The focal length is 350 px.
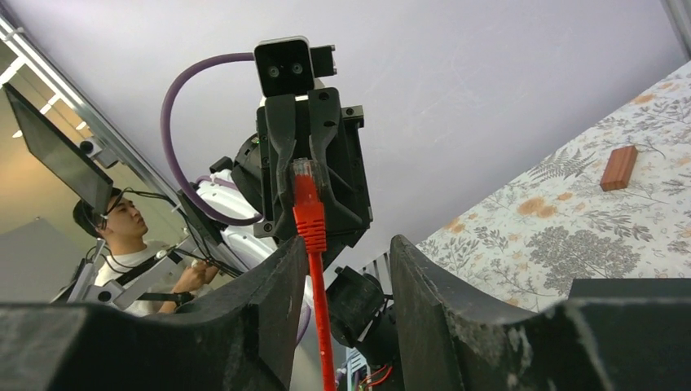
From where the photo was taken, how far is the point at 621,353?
31mm

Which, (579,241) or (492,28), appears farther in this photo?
(492,28)

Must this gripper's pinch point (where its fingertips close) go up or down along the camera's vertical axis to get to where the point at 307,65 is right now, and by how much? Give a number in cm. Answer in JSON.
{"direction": "up", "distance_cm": 12.1}

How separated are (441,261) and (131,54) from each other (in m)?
0.706

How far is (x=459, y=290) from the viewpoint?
0.086 m

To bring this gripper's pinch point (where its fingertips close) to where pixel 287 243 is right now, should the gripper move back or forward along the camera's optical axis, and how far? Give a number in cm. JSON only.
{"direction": "back", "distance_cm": 1.8}

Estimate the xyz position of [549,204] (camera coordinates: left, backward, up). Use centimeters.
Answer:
(-32.7, -57.1, -0.7)

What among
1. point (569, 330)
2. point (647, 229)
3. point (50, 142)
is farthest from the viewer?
point (50, 142)

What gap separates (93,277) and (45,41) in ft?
1.501

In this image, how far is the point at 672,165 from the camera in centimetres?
46.8

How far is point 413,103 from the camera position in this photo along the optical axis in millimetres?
712

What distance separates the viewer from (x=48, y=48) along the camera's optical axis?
66.4 cm

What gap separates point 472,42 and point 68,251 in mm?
2564

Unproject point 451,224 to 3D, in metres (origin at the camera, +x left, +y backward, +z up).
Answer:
(-0.210, -0.724, -0.051)

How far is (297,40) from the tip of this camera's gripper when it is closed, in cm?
18.1

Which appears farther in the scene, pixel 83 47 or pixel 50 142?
pixel 83 47

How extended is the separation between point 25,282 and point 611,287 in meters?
2.541

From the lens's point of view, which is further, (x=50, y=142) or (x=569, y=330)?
(x=50, y=142)

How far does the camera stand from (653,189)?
0.457 meters

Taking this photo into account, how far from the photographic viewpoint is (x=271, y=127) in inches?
8.86

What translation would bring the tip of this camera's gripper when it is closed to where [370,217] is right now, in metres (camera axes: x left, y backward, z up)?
(-0.015, -0.085, 0.006)

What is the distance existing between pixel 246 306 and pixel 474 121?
0.731 meters

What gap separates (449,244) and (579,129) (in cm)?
37.8

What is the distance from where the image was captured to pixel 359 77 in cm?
69.5

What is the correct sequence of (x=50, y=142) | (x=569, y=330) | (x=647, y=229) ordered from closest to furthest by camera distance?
(x=569, y=330) → (x=647, y=229) → (x=50, y=142)

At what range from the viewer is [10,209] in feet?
6.698

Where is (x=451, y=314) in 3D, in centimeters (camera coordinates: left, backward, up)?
(-2.0, -6.7, -2.2)
